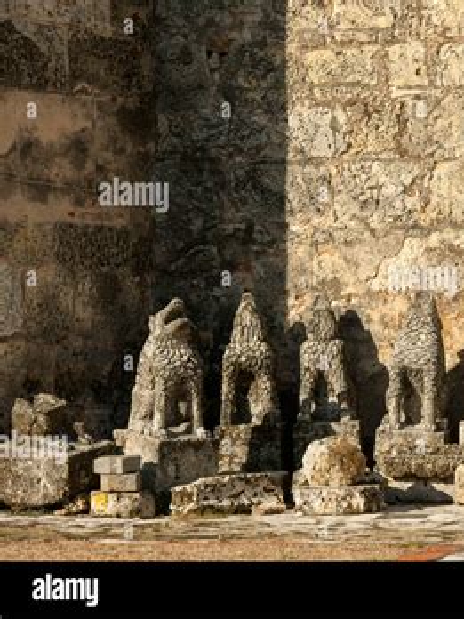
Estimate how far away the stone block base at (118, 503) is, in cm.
1143.0
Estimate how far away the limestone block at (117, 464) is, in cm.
1140.6
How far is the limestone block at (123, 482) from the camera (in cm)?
1143.0
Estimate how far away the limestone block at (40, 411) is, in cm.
1207.8
